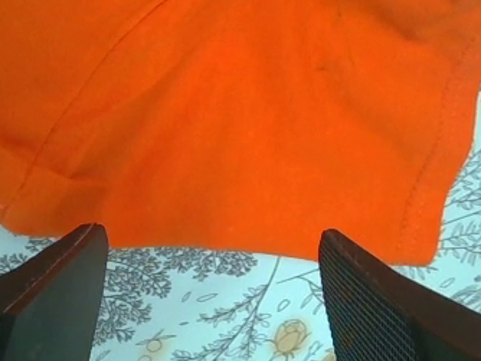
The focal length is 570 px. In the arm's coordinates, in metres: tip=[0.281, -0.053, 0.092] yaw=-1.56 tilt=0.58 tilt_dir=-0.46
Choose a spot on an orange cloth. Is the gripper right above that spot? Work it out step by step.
Orange cloth: at (216, 35)
Spot straight below the gripper: (155, 150)
Error right in the picture: about 0.024 m
Error up in the picture: about 0.043 m
Picture right, in the arm's axes = (cos(yaw), sin(yaw)) = (cos(-1.56), sin(-1.56)) = (0.011, -1.000)
Picture up, in the arm's axes = (-sin(yaw), cos(yaw)) = (1.000, 0.011)
Move = error right * picture right + error up * picture up = 0.024 * (0.011, -1.000) + 0.043 * (1.000, 0.011) = (0.043, -0.024) m
Target = tip + move = (0.281, -0.053) + (0.043, -0.024) = (0.324, -0.077) m
Distance to move = sqrt(0.043^2 + (-0.024)^2) = 0.049 m
Lined up (within 0.02 m)? 0.049 >= 0.02, so no
